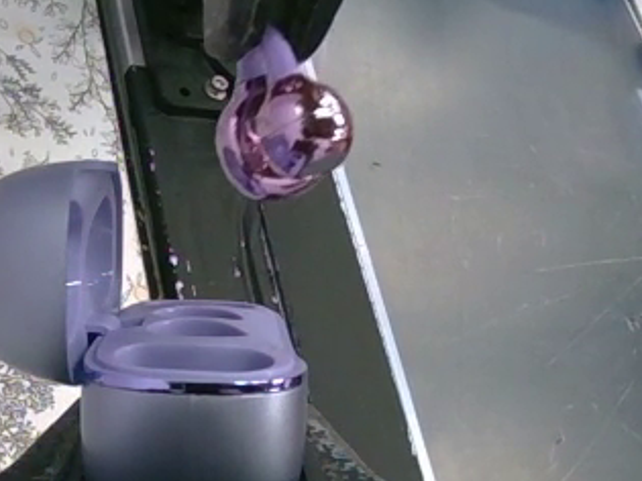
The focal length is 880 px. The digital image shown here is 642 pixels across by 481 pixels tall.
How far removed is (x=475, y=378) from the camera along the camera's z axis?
0.524m

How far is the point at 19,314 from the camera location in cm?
9.5

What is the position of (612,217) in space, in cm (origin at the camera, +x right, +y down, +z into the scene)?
(21.0, -1.5, 67.6)

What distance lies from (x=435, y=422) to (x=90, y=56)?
0.922 feet

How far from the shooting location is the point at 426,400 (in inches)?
19.50

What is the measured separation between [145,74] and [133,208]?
0.281ft

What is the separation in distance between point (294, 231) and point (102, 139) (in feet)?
0.389

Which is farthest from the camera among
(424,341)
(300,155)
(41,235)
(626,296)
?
(626,296)

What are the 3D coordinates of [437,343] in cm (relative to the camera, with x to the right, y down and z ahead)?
(6.6, 6.1, 52.1)

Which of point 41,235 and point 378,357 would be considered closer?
point 41,235

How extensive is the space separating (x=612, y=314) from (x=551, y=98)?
0.597 ft

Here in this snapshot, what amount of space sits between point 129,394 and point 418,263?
458 millimetres

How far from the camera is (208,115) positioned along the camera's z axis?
508 millimetres

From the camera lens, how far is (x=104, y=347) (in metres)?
0.100

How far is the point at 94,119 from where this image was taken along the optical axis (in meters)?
0.470

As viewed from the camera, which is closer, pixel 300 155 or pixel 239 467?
pixel 239 467

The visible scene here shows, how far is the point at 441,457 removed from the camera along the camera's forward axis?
1.581ft

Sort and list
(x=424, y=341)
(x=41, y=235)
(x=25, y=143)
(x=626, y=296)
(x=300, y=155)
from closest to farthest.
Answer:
1. (x=41, y=235)
2. (x=300, y=155)
3. (x=25, y=143)
4. (x=424, y=341)
5. (x=626, y=296)

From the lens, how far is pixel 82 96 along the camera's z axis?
0.472 m

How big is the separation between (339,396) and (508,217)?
21.2 cm

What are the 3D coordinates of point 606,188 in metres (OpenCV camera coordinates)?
(0.209, -0.037, 0.689)

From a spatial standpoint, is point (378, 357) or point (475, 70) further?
point (475, 70)

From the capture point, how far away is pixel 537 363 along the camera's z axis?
559 millimetres
